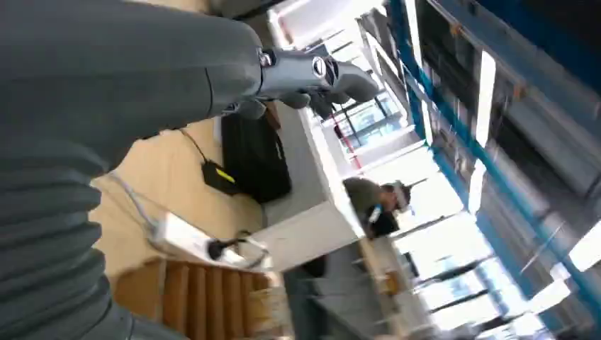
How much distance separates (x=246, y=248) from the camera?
634 millimetres

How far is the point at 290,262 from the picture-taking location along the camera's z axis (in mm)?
776
